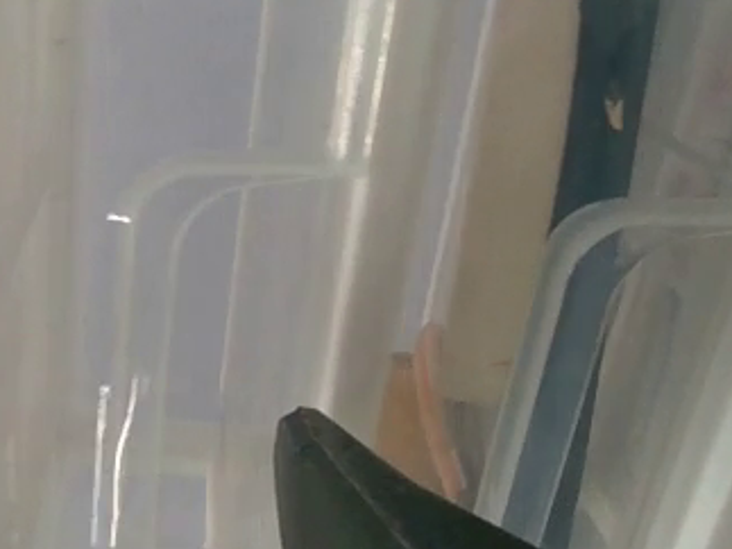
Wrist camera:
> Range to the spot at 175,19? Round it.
21 inches
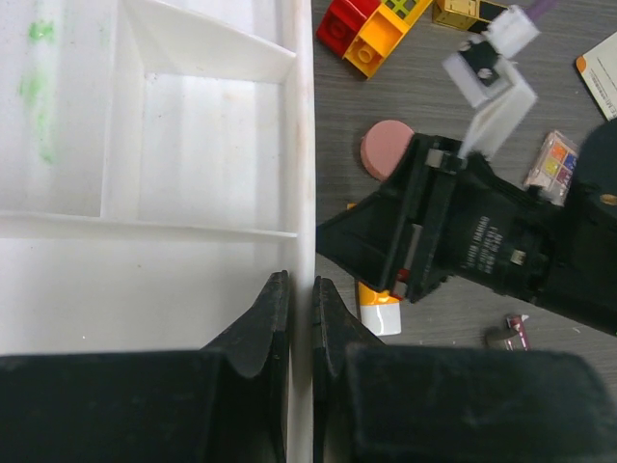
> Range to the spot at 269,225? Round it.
6 inches
